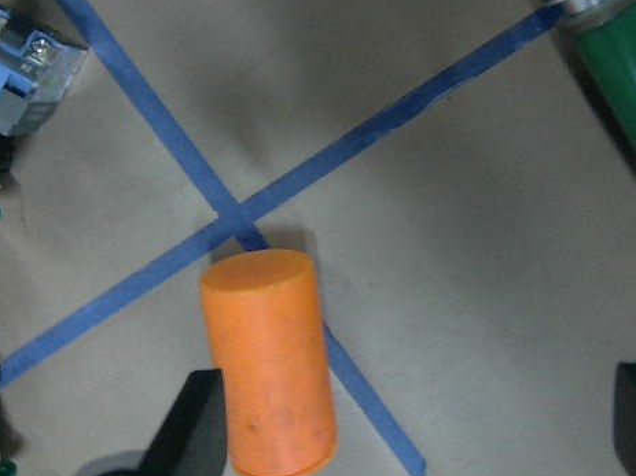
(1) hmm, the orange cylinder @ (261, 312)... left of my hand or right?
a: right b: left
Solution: b
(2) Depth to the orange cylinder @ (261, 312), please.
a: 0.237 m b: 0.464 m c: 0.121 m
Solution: a
